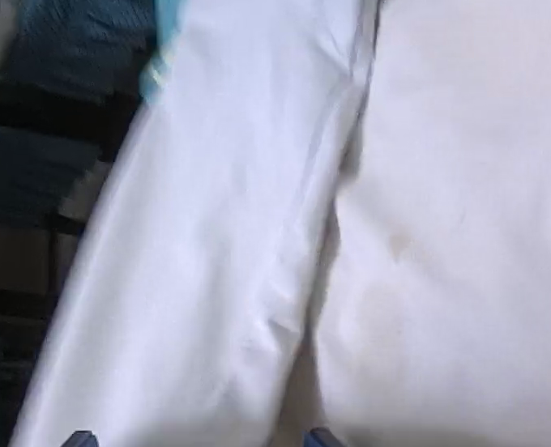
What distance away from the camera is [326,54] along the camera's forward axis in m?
0.23

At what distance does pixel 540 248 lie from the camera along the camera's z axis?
13.9 cm

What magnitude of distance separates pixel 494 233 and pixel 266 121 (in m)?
0.12

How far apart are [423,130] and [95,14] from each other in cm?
90.3

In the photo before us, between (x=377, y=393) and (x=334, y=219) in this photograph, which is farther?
(x=334, y=219)

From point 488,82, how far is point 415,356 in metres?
0.08

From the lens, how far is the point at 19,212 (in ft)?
4.27

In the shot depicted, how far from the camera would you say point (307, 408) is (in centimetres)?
19.6

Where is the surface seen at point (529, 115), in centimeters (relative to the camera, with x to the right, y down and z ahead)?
(6.9, -3.1, 15.2)

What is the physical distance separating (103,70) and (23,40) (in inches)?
6.69

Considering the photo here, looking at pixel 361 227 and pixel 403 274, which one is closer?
pixel 403 274

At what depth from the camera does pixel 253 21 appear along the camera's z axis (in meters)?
0.27

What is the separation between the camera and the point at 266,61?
0.26m

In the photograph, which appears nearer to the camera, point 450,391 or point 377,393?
point 450,391

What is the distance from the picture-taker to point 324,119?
0.712 feet

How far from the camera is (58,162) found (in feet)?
3.76

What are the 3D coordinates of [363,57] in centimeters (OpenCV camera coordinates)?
(3.3, -6.1, 21.5)

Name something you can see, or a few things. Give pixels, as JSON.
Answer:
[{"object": "white shirt", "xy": [212, 366]}]
